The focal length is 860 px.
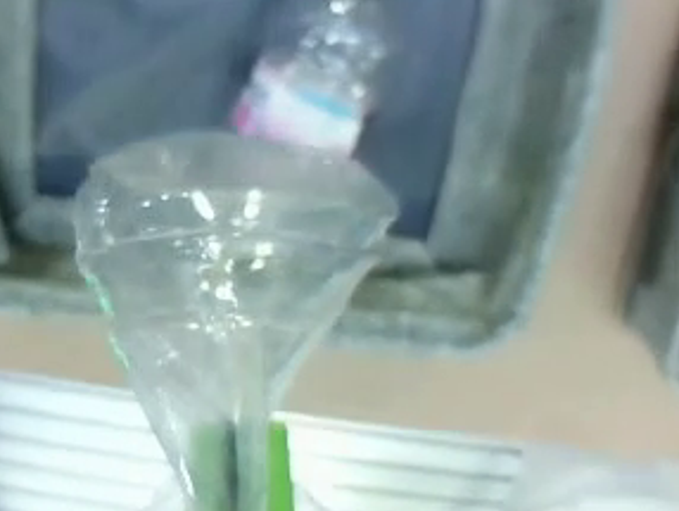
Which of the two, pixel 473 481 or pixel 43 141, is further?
pixel 473 481

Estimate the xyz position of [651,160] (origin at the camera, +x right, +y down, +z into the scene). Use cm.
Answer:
(17.2, -5.1, 45.8)

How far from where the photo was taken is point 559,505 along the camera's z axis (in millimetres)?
735

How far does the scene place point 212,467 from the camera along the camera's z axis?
0.114m

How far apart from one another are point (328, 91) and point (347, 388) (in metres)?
0.197

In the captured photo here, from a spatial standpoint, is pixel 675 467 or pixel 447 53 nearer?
pixel 447 53

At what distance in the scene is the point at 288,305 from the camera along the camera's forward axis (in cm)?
12.9

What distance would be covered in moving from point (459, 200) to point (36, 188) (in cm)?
21.8

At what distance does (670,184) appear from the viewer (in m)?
0.435

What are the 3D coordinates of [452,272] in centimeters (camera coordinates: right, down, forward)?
(5.9, 0.9, 45.2)

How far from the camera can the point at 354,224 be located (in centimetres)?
14.0

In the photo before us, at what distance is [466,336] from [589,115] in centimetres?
12.1

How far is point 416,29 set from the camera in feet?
1.354

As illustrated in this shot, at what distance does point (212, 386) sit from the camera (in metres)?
0.121

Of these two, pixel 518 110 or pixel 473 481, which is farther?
pixel 473 481

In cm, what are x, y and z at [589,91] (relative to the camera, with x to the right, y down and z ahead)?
(10.7, -6.8, 35.6)

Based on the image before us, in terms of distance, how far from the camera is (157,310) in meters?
0.128

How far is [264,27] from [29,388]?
0.398 m

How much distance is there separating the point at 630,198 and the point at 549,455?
324 mm

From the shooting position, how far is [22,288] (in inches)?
15.25

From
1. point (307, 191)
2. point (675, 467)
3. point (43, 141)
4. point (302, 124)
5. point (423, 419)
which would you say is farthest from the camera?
point (675, 467)

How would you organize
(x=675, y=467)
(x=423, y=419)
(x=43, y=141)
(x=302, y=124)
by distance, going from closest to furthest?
(x=302, y=124), (x=43, y=141), (x=423, y=419), (x=675, y=467)

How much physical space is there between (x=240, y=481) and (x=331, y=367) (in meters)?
0.388
